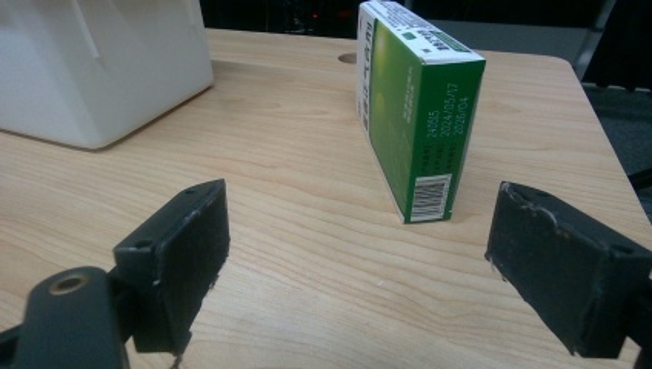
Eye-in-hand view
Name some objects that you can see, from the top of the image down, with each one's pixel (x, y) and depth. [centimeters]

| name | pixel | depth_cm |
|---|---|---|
| white plastic container | [89, 74] | 23.6 |
| green box | [419, 86] | 15.0 |

